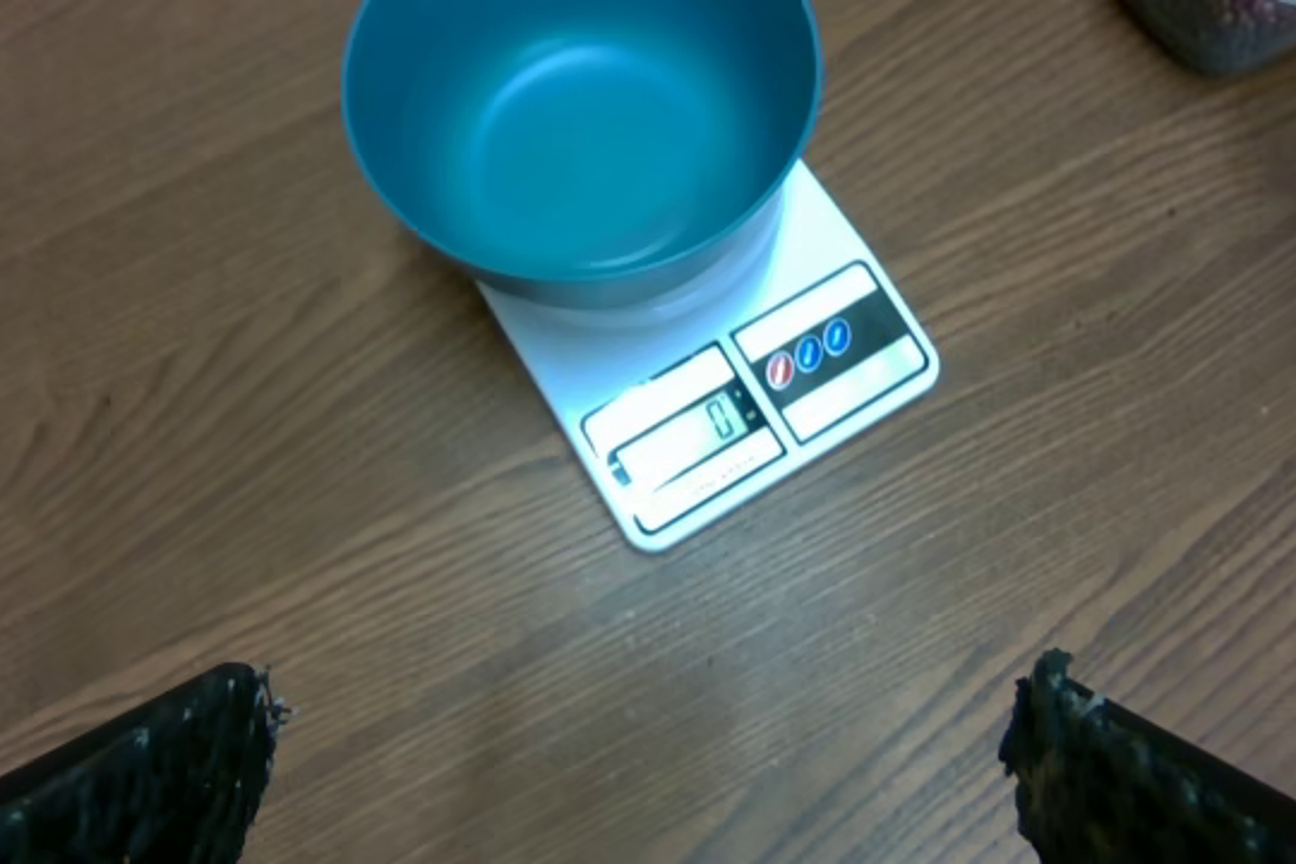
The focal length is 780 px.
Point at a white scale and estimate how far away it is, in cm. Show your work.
Location: (709, 385)
Edge pixels: (562, 425), (865, 244)
Size in the image = √((865 − 562)² + (425 − 244)²) = 353 px
Physical size ≈ 15.1 cm
Distance from the camera = focal length × physical size / size in the image = 780 × 15.1 / 353 = 33.4 cm
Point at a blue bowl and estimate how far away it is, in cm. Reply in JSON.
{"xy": [582, 130], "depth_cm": 33.3}
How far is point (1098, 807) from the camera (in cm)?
8.1
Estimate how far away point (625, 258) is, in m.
0.321
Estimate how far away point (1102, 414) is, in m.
0.337
